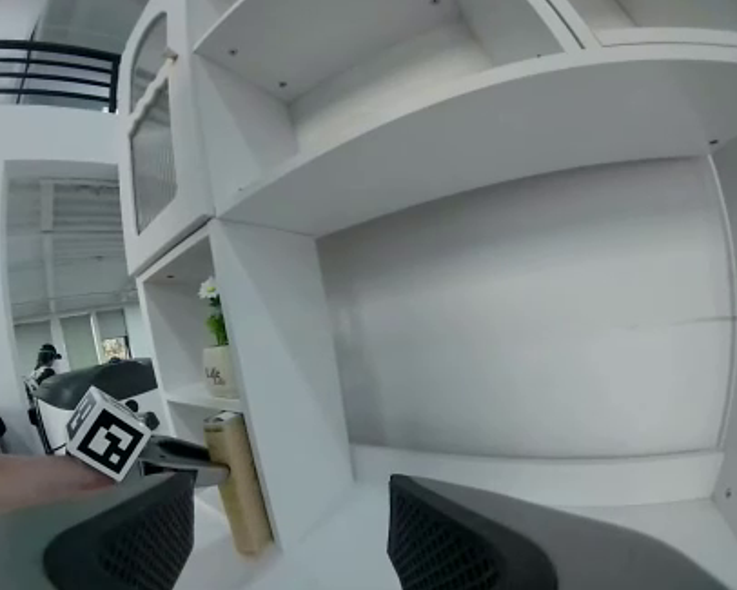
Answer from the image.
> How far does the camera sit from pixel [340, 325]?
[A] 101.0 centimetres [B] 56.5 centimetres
B
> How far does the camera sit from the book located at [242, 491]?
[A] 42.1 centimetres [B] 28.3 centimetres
B
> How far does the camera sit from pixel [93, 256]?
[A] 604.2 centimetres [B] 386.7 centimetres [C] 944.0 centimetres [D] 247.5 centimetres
D
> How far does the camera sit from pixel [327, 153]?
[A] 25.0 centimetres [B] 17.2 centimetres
A
